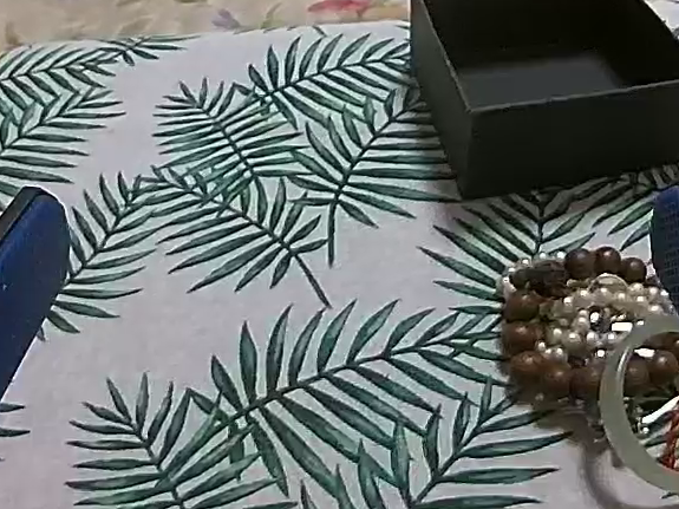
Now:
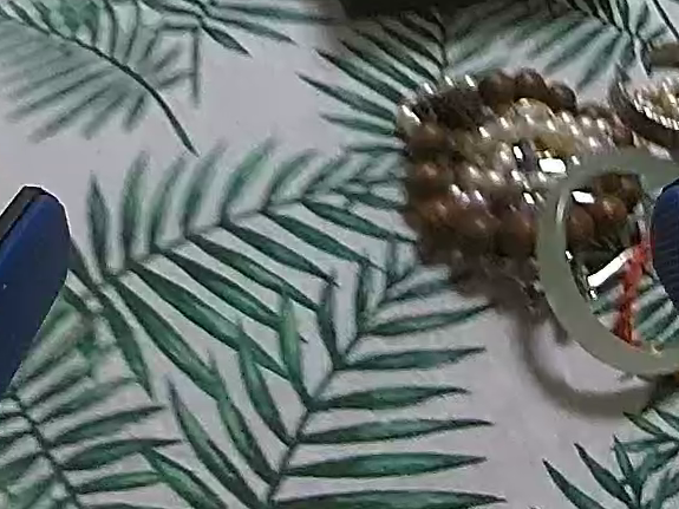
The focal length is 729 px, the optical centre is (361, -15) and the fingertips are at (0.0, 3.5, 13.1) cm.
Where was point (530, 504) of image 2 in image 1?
out of view
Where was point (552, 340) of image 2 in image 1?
[610, 466]
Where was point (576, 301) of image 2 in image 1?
[629, 435]
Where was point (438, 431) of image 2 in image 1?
out of view
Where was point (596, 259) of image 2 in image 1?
[652, 402]
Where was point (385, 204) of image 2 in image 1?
[484, 355]
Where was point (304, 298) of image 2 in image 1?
[413, 426]
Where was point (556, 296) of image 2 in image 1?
[613, 431]
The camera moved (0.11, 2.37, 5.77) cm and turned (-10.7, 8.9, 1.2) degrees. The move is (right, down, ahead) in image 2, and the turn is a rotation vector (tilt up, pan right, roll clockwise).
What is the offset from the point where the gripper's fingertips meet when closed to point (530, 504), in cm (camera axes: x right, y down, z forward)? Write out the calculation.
Match in image 1: out of view, so can't triangulate
Depth by eye ~ 15.1 cm
Right of the camera ~ 4.4 cm
Down from the camera ~ 13.5 cm
Offset = (right, down, depth) - fingertips = (4.4, 13.5, 15.1) - (0.0, 3.5, 13.1) = (4.4, 10.0, 2.0) cm
Is that point where the fingertips would close? no
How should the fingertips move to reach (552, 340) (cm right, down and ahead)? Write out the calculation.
Match in image 1: (610, 466)
Lens distortion: too large to triangulate
Depth by eye ~ 19.1 cm
Right of the camera ~ 5.6 cm
Down from the camera ~ 10.4 cm
Offset = (right, down, depth) - fingertips = (5.6, 10.4, 19.1) - (0.0, 3.5, 13.1) = (5.6, 6.9, 6.0) cm
Is that point where the fingertips would close? no
